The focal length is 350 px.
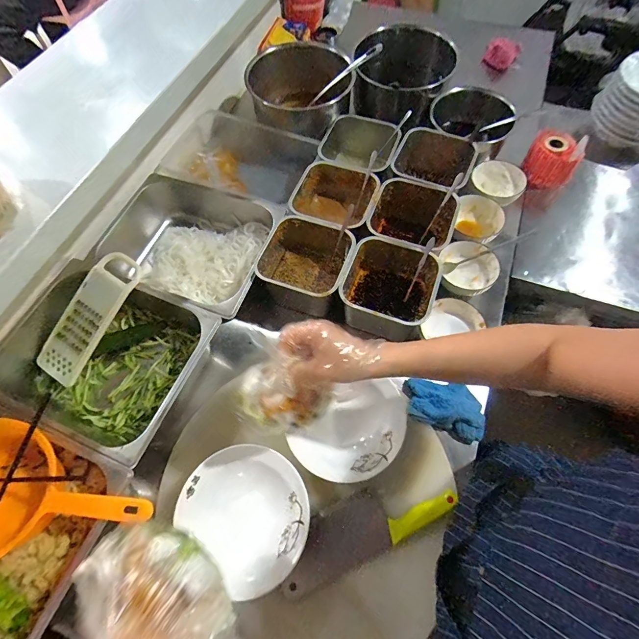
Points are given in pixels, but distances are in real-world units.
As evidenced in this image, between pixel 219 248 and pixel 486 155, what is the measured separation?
2.177 feet

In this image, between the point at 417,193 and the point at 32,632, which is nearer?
the point at 32,632

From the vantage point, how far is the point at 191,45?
1.515 meters

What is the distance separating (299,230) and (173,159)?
0.365m

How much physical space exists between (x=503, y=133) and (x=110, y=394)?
1021 mm

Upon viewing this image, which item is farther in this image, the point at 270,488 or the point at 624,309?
the point at 624,309

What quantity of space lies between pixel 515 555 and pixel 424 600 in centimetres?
16.2

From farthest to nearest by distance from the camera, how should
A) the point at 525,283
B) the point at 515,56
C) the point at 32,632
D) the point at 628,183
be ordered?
the point at 515,56 → the point at 628,183 → the point at 525,283 → the point at 32,632

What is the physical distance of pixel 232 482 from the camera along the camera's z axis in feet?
1.740

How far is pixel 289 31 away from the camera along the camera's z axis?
3.511 feet

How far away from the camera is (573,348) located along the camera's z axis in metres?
0.348

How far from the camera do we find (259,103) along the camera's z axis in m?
0.813

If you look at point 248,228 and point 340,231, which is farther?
point 248,228

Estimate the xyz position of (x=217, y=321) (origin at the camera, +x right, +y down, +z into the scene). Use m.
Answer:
(-0.173, 0.004, 0.599)

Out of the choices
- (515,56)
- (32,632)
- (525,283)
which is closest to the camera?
(32,632)

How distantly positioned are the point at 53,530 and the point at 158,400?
9.05 inches

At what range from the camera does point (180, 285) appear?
2.254 ft

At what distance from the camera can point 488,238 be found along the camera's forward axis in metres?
0.733

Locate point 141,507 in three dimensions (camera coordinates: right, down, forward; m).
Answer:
(-0.237, 0.252, 0.471)

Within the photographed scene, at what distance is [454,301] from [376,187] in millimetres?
290

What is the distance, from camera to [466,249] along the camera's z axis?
71.1cm

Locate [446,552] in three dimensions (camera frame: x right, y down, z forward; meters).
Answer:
(0.159, 0.291, 0.441)

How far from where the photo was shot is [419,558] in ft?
1.684
